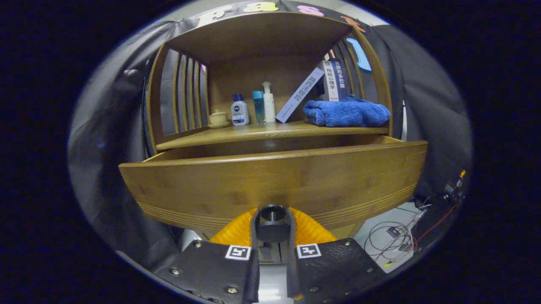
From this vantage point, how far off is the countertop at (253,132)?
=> Around 23.9 centimetres.
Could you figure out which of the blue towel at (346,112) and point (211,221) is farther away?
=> The blue towel at (346,112).
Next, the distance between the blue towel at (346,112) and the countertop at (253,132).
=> Around 17.6 centimetres.
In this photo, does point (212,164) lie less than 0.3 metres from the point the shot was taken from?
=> Yes.
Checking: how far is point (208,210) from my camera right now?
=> Around 15.3 centimetres.
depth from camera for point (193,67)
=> Around 34.2 centimetres.
